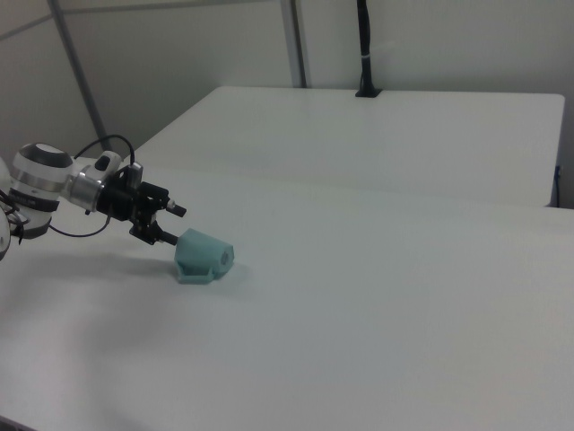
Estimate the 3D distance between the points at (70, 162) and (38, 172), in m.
0.082
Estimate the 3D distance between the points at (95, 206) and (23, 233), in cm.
15.6
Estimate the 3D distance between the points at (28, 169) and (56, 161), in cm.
5.2
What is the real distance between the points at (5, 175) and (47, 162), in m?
0.192
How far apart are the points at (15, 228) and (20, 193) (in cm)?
7.3
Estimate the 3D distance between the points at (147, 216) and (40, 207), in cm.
20.4
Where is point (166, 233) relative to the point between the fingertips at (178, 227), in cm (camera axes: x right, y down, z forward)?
-3.4, 1.4, 3.3
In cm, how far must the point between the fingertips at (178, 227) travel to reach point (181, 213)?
5.0
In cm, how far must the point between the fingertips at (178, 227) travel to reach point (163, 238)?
5.0
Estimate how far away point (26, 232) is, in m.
1.015
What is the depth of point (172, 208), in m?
1.099
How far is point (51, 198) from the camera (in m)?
1.035
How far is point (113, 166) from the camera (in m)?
1.130
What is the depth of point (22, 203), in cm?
100.8
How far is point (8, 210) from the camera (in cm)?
100.6
